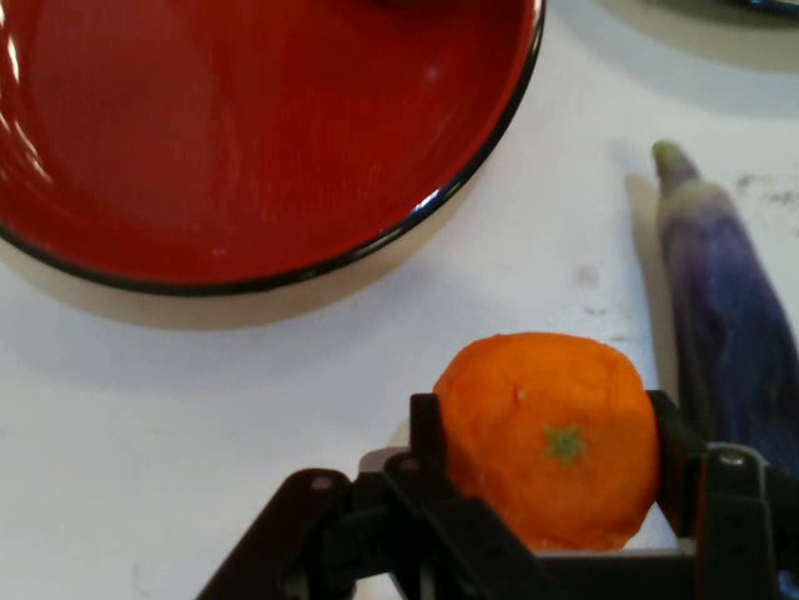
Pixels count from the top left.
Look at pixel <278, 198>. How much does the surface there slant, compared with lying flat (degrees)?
Roughly 1 deg
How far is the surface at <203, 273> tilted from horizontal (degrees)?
Roughly 56 deg
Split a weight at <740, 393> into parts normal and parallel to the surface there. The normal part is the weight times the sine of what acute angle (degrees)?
Roughly 80 deg
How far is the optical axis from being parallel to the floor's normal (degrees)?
Roughly 17 deg
